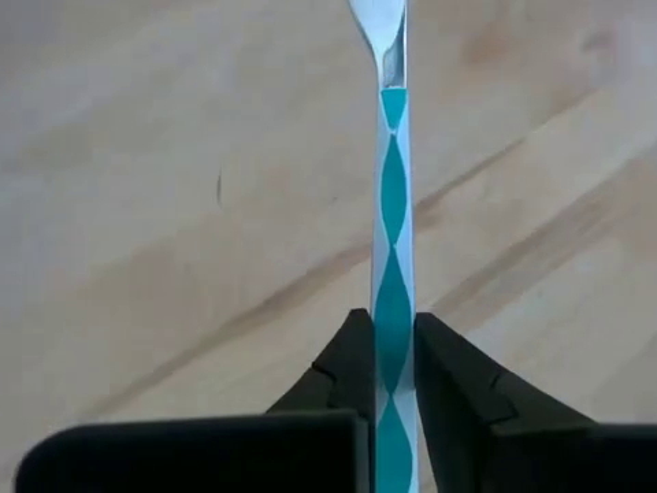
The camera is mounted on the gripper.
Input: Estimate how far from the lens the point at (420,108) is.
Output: 9.0 in
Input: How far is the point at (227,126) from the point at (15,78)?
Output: 3.4 in
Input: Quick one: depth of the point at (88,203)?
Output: 7.5 in
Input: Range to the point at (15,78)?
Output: 7.5 in
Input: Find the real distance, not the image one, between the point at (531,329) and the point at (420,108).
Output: 5.1 in
